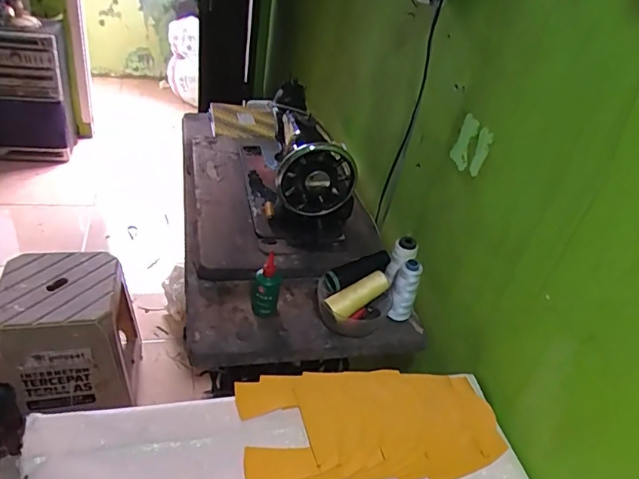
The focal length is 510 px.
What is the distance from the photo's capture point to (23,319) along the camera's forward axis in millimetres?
1182

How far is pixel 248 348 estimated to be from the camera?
2.517 ft

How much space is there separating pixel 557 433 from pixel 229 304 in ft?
1.655

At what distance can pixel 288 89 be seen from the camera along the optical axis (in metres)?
1.087

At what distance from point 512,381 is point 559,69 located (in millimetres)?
420

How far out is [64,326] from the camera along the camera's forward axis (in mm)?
1188

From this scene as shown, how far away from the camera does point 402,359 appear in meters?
0.850

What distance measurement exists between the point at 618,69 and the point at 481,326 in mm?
411

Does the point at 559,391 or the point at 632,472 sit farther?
the point at 559,391

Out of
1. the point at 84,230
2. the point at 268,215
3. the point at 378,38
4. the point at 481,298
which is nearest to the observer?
the point at 481,298

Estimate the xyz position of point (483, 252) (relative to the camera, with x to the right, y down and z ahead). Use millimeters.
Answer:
(250, 20, 770)

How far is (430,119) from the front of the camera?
91.2 centimetres

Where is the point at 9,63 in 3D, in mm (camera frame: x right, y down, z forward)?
(-1356, -772, 2212)

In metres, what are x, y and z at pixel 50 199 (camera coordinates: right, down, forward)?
(-1.244, -0.187, 2.336)

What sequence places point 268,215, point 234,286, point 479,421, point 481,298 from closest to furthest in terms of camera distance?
1. point 479,421
2. point 481,298
3. point 234,286
4. point 268,215

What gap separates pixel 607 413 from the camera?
0.549 meters

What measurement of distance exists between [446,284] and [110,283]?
2.894 feet

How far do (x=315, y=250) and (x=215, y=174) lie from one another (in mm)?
328

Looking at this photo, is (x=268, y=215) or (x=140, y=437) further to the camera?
(x=268, y=215)

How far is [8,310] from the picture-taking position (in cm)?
119.8

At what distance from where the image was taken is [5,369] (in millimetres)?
1215

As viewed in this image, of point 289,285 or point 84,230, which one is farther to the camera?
point 84,230

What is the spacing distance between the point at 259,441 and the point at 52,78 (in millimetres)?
2290
